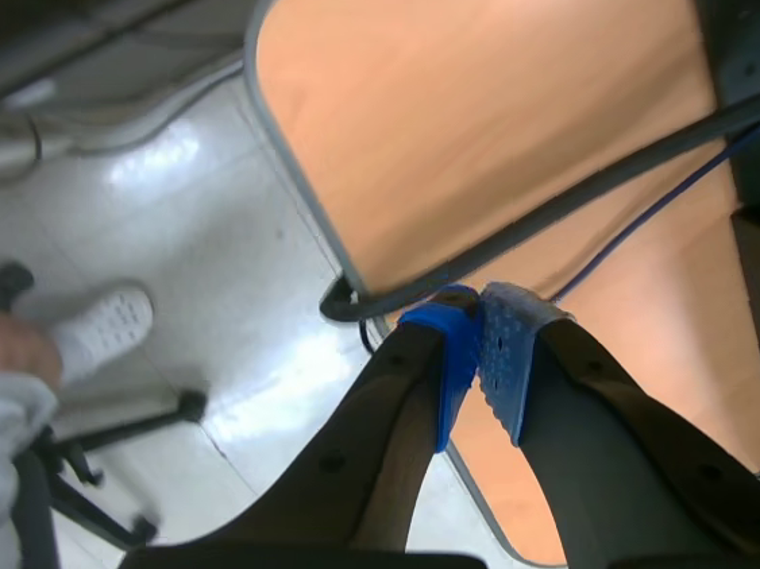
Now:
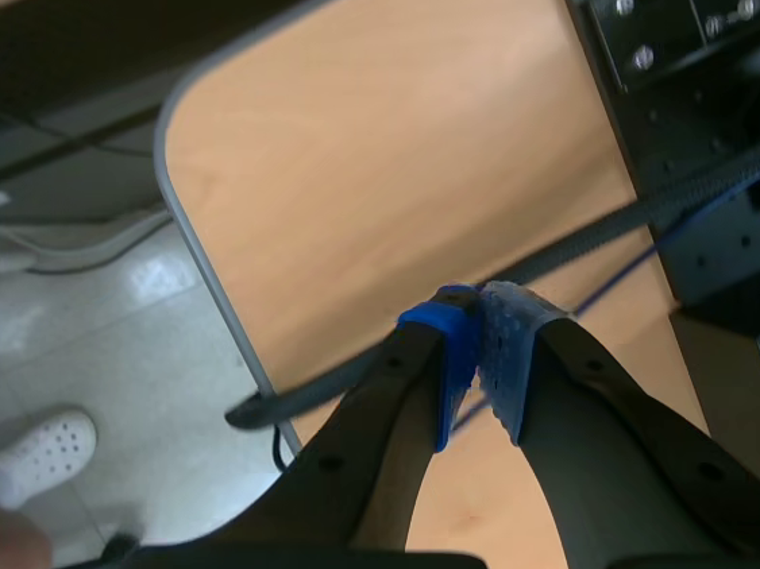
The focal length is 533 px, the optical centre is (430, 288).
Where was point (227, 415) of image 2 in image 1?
[325, 309]
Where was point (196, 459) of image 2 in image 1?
[249, 326]
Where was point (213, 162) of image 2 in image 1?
[304, 75]
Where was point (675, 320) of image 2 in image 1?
[737, 221]
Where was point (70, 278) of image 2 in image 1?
[111, 158]
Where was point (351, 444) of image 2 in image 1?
on the gripper
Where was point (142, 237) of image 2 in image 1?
[175, 115]
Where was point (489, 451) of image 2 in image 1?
hidden
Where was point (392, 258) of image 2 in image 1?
[475, 166]
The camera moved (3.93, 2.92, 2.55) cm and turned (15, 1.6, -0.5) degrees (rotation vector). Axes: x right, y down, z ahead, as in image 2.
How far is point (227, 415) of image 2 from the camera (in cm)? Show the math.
Same point in image 1: (325, 309)
Lens distortion: small
With the camera's turn undone = (325, 309) rotated by (-15, -1.6, 0.5) degrees = (303, 453)
Shift in x = 303 − 227 = 76 px
Pixels from centre = 303 − 430 = -127 px
Depth = (focal length × move right − pixels from centre × move ahead) / shift = (533 × 3.93 − (-127) × 2.55) / 76 = (2094.69 − (-323.85)) / 76 = 2418.54 / 76 = 31.8 cm
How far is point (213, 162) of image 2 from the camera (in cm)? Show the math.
Same point in image 1: (304, 75)
Lens distortion: small
With the camera's turn undone = (304, 75) rotated by (-15, -1.6, 0.5) degrees = (298, 223)
Shift in x = 298 − 213 = 85 px
Pixels from centre = 298 − 430 = -132 px
Depth = (focal length × move right − pixels from centre × move ahead) / shift = (533 × 3.93 − (-132) × 2.55) / 85 = (2094.69 − (-336.6)) / 85 = 2431.29 / 85 = 28.6 cm
